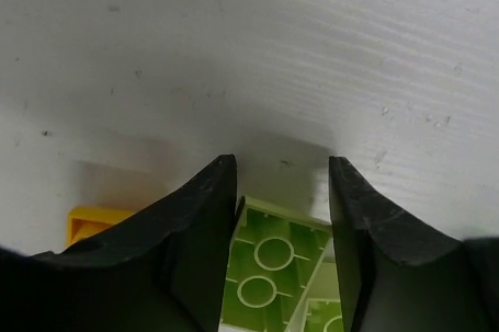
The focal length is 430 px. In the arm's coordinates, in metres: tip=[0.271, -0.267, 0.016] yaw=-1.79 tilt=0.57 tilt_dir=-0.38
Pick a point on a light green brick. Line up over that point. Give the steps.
Light green brick: pixel (278, 244)
Spot straight below the gripper: (279, 162)
Error right in the image ≈ -0.002 m
Error up in the image ≈ -0.021 m
Image right, in the arm's axes = (cos(yaw), sin(yaw)) = (cos(-1.79), sin(-1.79)) = (-0.217, -0.976)
Image up, in the arm's axes = (-sin(yaw), cos(yaw)) = (0.976, -0.217)
Move = error right × image right + error up × image up = -0.002 × (-0.217, -0.976) + (-0.021) × (0.976, -0.217) = (-0.020, 0.007) m
New position = tip + move = (0.271, -0.267) + (-0.020, 0.007) = (0.251, -0.260) m
Length of the move = √((-0.020)² + 0.007²) = 0.021 m
Already lined up (within 0.02 m)? 0.021 ≥ 0.02, so no
